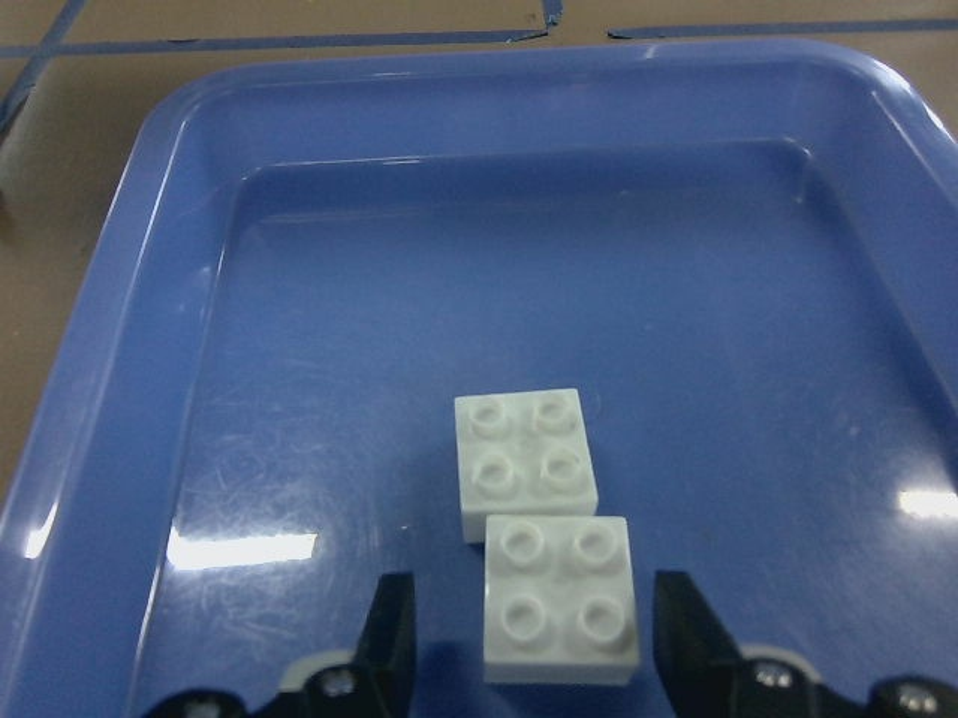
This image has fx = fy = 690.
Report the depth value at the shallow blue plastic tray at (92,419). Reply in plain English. The distance between the lens and the shallow blue plastic tray at (92,419) is 17 cm.
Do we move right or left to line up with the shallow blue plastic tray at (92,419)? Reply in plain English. The shallow blue plastic tray at (92,419) lies to the gripper's left.
